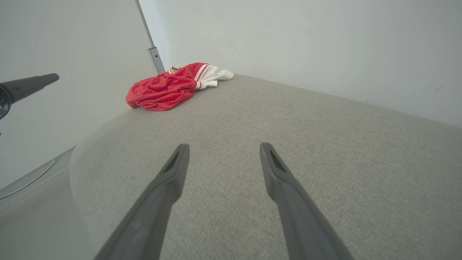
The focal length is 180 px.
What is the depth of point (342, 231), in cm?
16.1
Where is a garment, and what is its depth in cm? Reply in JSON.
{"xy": [159, 92], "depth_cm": 42.6}
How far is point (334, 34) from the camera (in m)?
0.44
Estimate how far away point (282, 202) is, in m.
0.08
